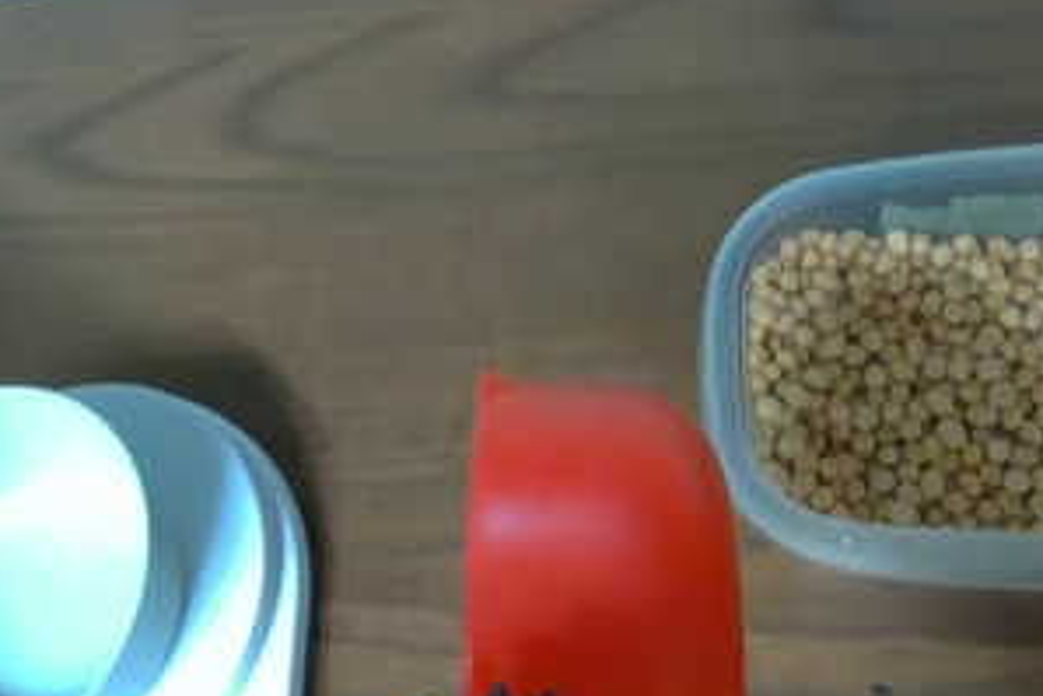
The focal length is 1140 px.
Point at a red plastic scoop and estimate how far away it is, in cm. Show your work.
Pixel: (603, 571)
Endpoints: (467, 627), (740, 636)
Size in pixels = √((740 − 467)² + (636 − 627)²) = 273 px
Physical size ≈ 2.8 cm
Depth = focal length × physical size ÷ size in pixels = 1140 × 2.8 ÷ 273 = 11.7 cm
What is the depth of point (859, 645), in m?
0.337
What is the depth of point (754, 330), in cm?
31.9
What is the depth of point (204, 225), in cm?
46.8
